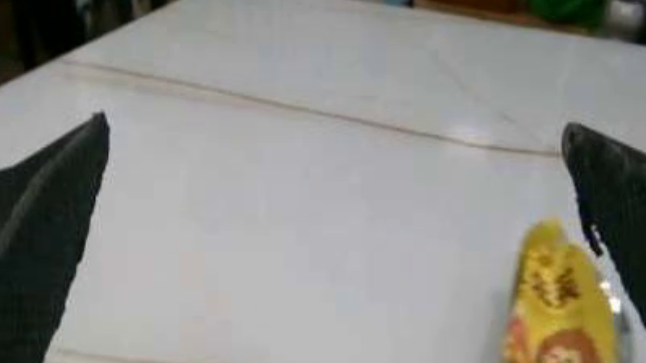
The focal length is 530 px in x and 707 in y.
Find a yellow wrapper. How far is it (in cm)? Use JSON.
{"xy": [567, 339], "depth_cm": 29.7}
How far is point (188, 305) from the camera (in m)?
0.383
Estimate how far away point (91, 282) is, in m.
0.406
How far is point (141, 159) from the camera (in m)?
0.540
